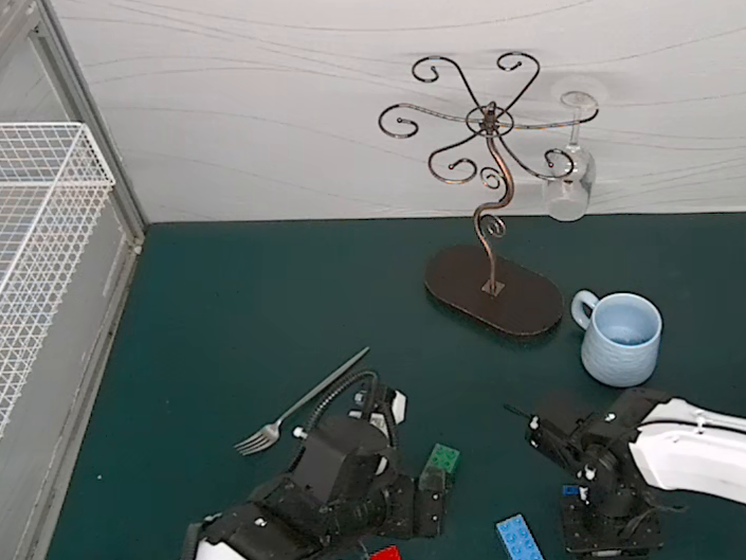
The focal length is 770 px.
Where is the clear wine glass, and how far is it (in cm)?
(564, 180), 100.5 cm
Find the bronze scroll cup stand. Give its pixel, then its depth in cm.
(480, 290), 113.0 cm
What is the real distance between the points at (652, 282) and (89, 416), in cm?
81.7
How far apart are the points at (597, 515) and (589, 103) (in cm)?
46.8
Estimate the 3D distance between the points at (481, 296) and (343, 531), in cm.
51.7
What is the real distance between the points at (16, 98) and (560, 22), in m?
0.686
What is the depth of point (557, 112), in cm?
91.0
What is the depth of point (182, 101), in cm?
109.1
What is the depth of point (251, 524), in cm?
60.6
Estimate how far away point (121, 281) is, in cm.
121.8
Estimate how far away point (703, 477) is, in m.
0.608
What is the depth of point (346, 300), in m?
1.152
